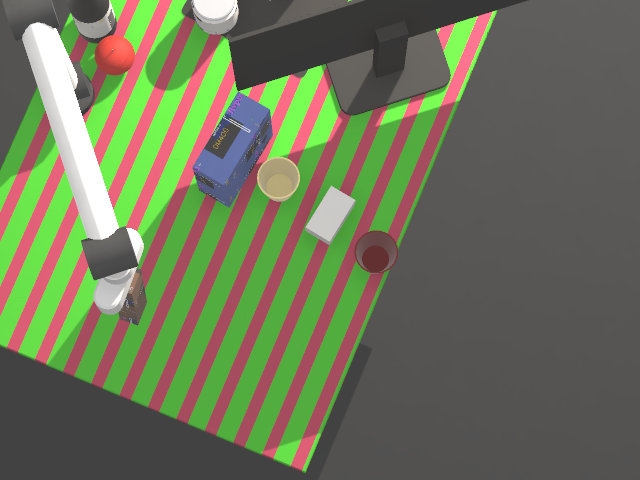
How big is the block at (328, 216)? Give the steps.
Physical size: about 9.8 cm
Endpoints: (316, 237), (343, 193)
Size in pixels = sqrt((343 - 316)^2 + (237 - 193)^2) = 52 px
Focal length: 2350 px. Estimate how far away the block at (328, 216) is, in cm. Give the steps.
Distance = focal length * physical size / size in pixels = 2350 * 9.8 / 52 = 442.9 cm
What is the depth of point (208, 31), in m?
4.454
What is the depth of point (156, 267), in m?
4.403
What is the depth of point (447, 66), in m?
4.452
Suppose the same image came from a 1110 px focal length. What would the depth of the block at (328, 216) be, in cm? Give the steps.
Distance = focal length * physical size / size in pixels = 1110 * 9.8 / 52 = 209.2 cm
